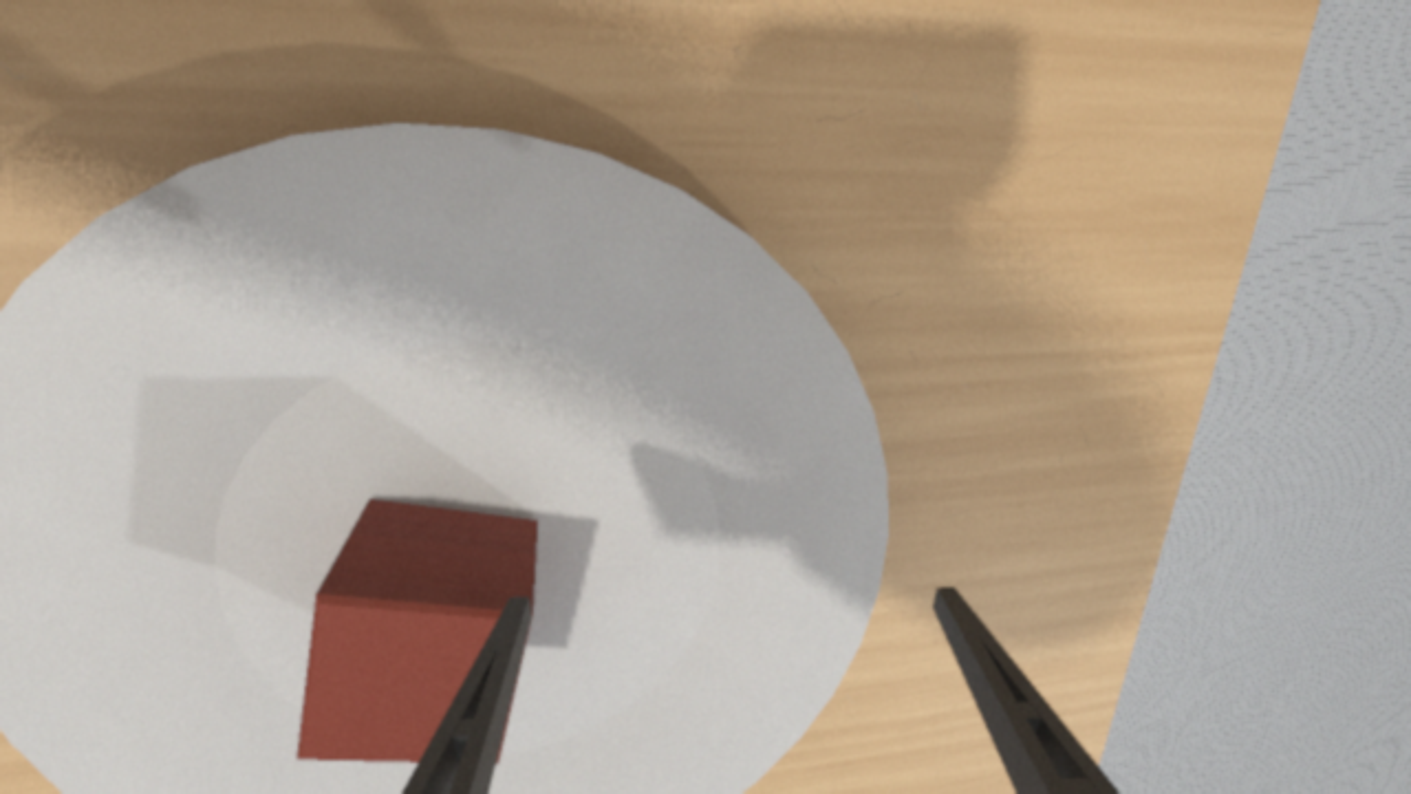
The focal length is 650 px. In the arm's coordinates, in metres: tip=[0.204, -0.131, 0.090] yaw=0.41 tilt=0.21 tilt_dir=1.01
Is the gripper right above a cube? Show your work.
Cube: pixel (406, 625)
Where the gripper would land: (668, 439)
Gap right in the image ≈ -0.066 m
Gap up in the image ≈ -0.019 m
Image right, in the arm's axes = (cos(yaw), sin(yaw)) = (cos(0.41), sin(0.41)) = (0.917, 0.399)
Image up, in the arm's axes = (-sin(yaw), cos(yaw)) = (-0.399, 0.917)
Move = gap right × image right + gap up × image up = -0.066 × (0.917, 0.399) + (-0.019) × (-0.399, 0.917) = (-0.053, -0.044) m
Target = tip + move = (0.204, -0.131) + (-0.053, -0.044) = (0.151, -0.175) m
Distance to move = √((-0.053)² + (-0.044)²) = 0.069 m
Lined up (within 0.02 m)? 0.069 ≥ 0.02, so no
